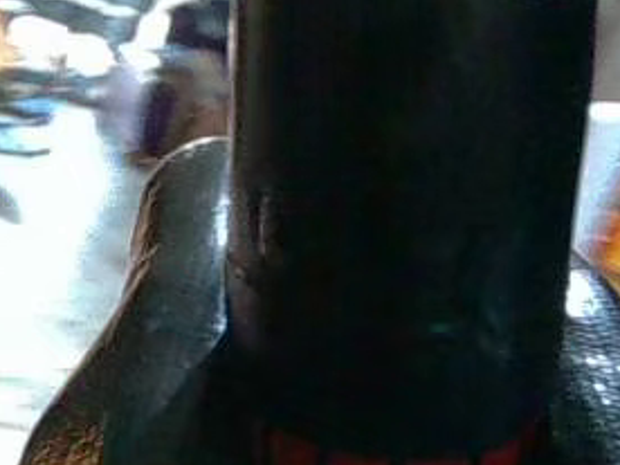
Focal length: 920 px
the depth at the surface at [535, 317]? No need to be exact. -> 59 millimeters
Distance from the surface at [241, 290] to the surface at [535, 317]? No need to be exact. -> 19 millimeters
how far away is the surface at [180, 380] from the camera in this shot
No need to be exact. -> 60 millimeters
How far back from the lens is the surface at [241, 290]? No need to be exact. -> 61 millimeters
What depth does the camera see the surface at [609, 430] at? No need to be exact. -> 58 millimeters
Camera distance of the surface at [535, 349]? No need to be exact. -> 59 millimeters
